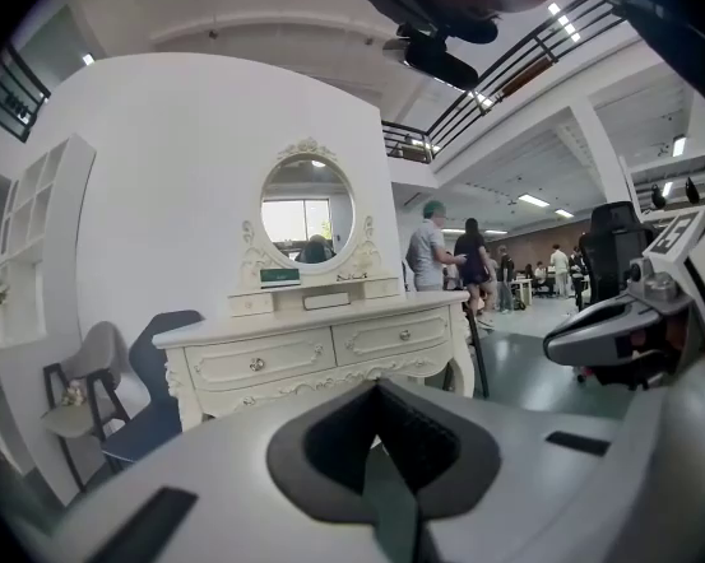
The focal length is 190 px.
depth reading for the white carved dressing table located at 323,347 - 0.456 metres
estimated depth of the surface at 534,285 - 3.926 metres
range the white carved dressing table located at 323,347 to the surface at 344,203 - 0.667 metres
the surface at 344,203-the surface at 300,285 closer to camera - The surface at 300,285
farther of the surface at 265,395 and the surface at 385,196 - The surface at 385,196
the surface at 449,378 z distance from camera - 0.875 metres
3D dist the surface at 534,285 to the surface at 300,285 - 6.068 metres
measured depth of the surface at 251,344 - 0.403 metres
